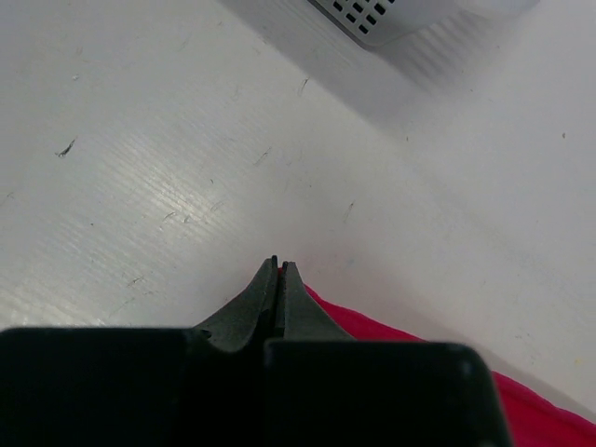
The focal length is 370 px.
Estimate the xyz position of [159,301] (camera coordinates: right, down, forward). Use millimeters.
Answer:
(-76, 42, 200)

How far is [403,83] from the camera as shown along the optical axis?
0.850 feet

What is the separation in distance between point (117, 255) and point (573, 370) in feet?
1.110

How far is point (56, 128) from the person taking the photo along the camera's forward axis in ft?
0.634

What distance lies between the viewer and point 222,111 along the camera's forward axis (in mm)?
220

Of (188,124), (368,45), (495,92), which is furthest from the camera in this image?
(495,92)

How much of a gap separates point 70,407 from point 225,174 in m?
0.194

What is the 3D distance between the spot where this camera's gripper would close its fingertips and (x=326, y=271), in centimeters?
8.5

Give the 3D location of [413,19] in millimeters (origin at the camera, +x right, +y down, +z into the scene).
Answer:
(65, -114, 199)

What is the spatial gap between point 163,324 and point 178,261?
0.035m

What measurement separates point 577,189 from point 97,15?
1.217 feet

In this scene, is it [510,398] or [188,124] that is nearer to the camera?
[188,124]

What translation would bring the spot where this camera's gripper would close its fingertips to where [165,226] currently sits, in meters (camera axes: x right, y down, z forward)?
(-0.068, -0.017, 0.055)

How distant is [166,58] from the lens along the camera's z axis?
0.699ft

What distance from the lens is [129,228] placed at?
0.199m

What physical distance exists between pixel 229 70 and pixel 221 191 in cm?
7.6

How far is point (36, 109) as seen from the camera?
0.627 ft

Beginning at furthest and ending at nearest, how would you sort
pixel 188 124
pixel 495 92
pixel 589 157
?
pixel 589 157, pixel 495 92, pixel 188 124

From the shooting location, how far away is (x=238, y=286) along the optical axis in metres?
0.213

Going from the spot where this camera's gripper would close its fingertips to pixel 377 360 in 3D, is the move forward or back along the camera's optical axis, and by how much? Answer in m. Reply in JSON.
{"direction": "back", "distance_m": 0.117}

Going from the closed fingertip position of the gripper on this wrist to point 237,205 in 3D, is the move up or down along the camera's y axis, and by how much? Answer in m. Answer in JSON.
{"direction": "up", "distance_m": 0.030}

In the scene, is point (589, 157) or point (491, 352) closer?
point (491, 352)

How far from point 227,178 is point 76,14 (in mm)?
122

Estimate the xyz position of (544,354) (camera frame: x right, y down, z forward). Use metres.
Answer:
(0.189, 0.098, 0.275)

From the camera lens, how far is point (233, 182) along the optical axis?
0.715 ft

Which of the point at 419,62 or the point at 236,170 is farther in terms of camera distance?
the point at 419,62

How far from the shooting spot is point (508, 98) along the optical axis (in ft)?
0.940
